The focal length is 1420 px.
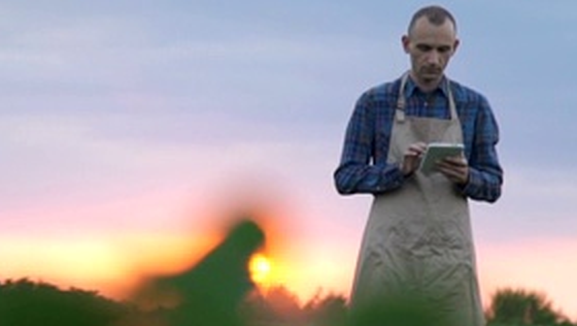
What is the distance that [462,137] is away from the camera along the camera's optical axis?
10.6m

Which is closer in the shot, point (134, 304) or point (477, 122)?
point (134, 304)

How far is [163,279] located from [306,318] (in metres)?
0.13

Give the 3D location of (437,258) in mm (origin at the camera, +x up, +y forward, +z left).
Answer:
(-673, 9986, -1049)

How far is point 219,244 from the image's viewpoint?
808 millimetres

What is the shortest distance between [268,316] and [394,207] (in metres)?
9.20

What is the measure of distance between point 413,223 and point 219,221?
9199mm

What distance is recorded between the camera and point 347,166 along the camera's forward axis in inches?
408

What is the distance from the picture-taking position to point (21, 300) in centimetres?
70

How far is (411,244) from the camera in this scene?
32.6ft

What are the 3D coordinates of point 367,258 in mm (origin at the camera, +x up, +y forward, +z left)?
(-686, 10163, -567)

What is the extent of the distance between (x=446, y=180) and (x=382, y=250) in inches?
26.4

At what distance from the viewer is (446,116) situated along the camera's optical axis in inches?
419

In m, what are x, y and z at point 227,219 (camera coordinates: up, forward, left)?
(-0.03, 0.81, 0.03)

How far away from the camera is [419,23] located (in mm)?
10149

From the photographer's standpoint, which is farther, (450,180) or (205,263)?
(450,180)

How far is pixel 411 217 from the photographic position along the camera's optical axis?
9967 millimetres

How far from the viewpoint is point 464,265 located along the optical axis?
10.2m

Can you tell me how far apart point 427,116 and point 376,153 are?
1.56ft

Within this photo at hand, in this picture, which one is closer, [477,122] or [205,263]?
[205,263]

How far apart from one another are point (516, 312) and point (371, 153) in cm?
1607
